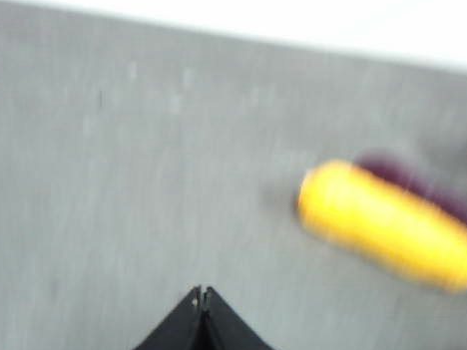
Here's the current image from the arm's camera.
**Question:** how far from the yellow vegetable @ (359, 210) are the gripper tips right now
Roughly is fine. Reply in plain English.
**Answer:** 22 cm, roughly.

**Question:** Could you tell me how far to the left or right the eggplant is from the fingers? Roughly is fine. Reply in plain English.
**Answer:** Maybe 15 cm to the right.

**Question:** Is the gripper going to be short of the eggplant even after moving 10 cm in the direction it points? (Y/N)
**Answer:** Y

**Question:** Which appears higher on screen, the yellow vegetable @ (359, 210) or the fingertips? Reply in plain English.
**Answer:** The yellow vegetable @ (359, 210) is higher in the photo.

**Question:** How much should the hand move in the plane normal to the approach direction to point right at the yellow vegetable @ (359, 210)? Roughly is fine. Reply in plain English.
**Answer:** It's 11 cm to the right and 4 cm down in the gripper's frame.

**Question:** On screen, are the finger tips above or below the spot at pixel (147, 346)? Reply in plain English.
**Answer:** The finger tips appear above the spot at pixel (147, 346) in the picture.

